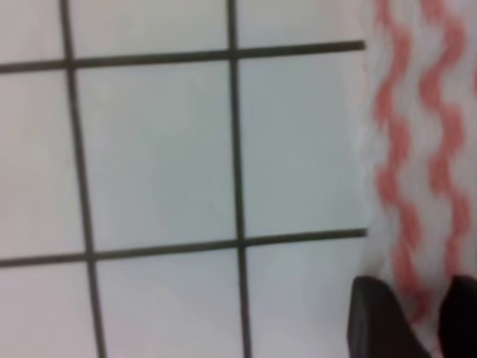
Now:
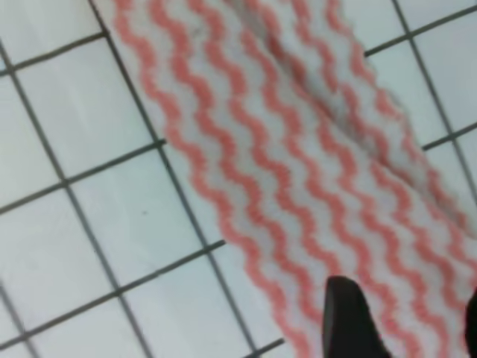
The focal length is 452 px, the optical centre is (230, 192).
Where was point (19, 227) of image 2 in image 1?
out of view
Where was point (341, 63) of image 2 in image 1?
out of view
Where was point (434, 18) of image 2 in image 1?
out of view
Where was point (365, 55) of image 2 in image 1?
out of view
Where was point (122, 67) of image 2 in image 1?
out of view
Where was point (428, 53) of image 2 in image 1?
out of view
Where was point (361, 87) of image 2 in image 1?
out of view
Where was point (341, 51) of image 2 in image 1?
out of view
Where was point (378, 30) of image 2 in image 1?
out of view
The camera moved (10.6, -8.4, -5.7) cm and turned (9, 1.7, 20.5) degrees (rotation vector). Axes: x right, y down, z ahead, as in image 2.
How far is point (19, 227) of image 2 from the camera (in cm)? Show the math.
Same point in image 1: out of view, so can't triangulate
Estimated depth: about 18.1 cm
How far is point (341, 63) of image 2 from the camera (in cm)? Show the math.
Same point in image 1: out of view, so can't triangulate
Estimated depth: about 19.1 cm
